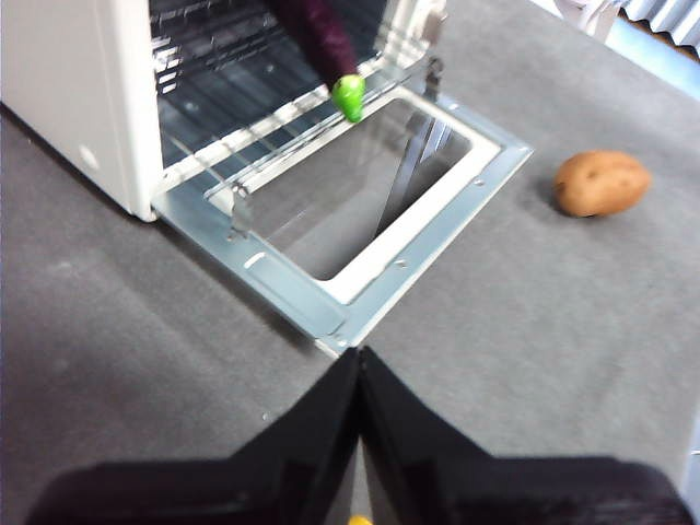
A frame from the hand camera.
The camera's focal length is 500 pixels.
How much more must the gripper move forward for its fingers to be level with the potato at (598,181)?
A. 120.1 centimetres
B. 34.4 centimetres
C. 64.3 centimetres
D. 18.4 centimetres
B.
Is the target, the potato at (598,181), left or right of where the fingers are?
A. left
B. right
B.
